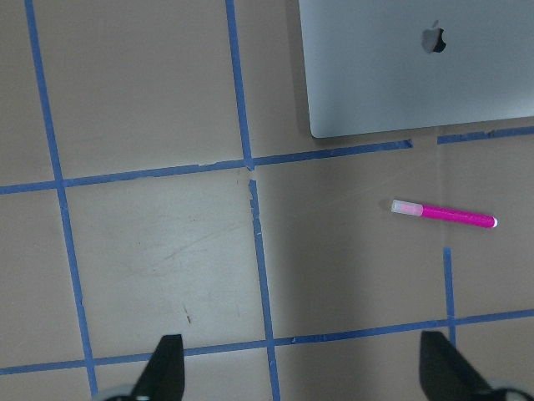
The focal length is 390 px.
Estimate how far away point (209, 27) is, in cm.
46.9
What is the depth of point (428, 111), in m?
0.471
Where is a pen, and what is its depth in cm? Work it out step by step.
Position in the image: (444, 214)
Edge pixels: (391, 205), (497, 223)
Size in pixels = √((497 - 391)² + (223 - 205)²) = 108 px
Real size ≈ 13.6 cm
Distance from the camera = focal length × real size / size in pixels = 390 × 13.6 / 108 = 49.1 cm
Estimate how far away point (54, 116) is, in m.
0.482
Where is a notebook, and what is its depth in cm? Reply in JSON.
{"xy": [417, 58], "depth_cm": 46.4}
